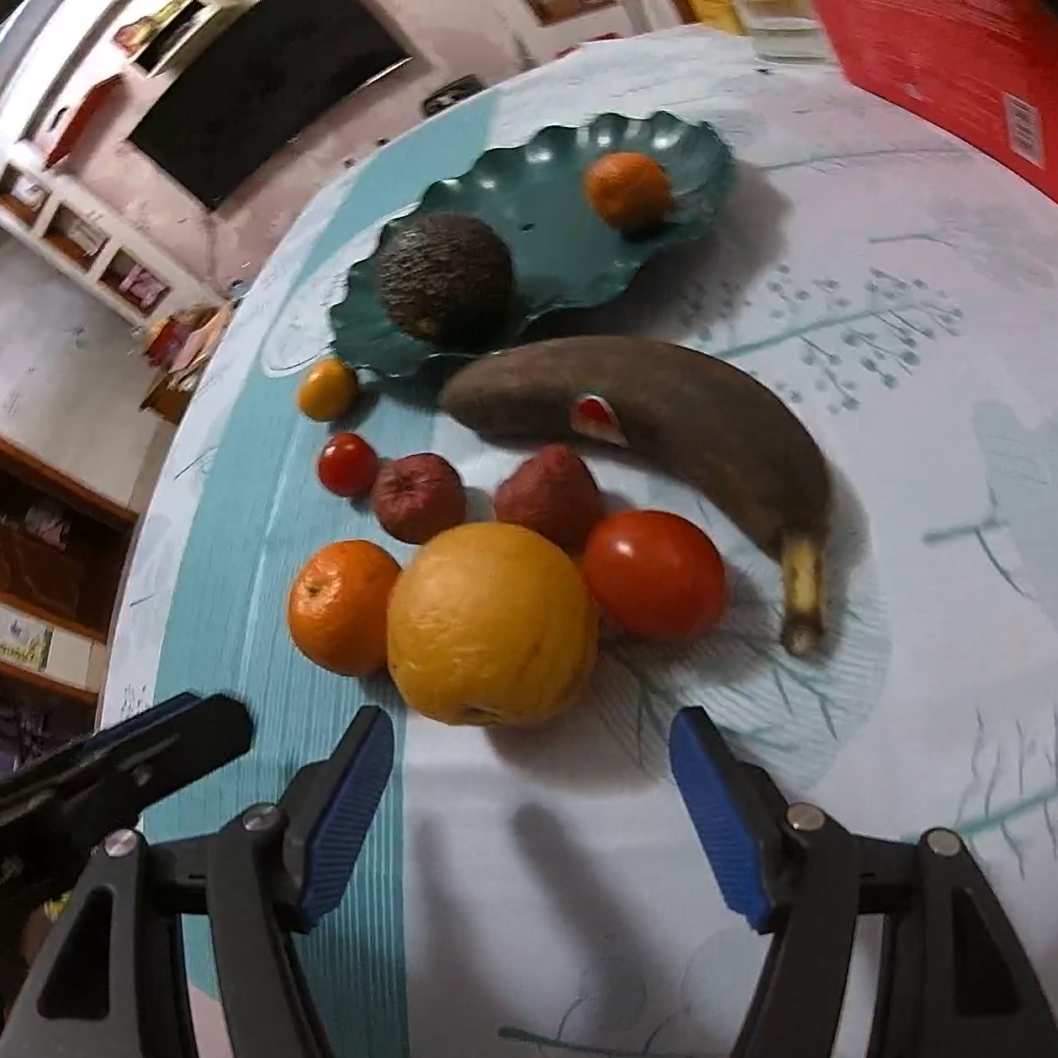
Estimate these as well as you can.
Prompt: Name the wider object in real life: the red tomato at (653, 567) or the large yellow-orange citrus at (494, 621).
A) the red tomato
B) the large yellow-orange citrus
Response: B

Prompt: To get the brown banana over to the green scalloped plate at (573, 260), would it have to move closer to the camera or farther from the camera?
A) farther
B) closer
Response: A

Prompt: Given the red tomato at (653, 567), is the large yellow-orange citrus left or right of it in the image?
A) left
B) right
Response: A

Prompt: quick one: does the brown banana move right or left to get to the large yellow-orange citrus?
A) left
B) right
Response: A

